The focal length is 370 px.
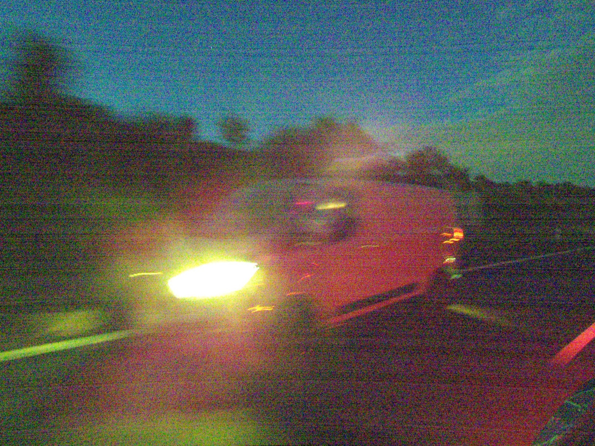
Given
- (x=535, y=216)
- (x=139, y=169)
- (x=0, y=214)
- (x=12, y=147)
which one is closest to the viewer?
(x=0, y=214)

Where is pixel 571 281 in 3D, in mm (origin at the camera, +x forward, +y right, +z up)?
(9479, 6750, -1383)

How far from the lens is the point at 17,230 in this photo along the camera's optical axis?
10843 mm

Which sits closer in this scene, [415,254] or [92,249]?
[415,254]

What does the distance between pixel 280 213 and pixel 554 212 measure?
66.0 metres

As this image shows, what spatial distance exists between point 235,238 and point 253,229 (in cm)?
32

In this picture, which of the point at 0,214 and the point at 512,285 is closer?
the point at 512,285

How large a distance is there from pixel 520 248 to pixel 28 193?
2303 cm

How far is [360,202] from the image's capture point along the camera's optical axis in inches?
190

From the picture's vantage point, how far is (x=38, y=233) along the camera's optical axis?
10858 mm

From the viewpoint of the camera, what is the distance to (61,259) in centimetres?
998

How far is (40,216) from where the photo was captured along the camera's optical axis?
38.1ft

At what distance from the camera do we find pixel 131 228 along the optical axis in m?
13.2

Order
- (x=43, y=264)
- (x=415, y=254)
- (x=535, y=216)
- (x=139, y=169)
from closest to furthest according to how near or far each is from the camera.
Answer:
(x=415, y=254)
(x=43, y=264)
(x=139, y=169)
(x=535, y=216)

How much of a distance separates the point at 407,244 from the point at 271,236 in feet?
6.10

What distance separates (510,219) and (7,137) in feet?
138

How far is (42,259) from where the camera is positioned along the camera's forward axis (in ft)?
32.4

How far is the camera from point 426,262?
16.9 ft

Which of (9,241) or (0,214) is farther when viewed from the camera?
(0,214)

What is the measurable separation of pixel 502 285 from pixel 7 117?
17.0m

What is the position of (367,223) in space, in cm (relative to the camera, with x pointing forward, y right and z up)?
(479, 90, -1)

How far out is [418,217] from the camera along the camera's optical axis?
5109 millimetres

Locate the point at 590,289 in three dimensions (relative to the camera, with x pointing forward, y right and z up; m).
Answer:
(8.40, 6.39, -1.40)
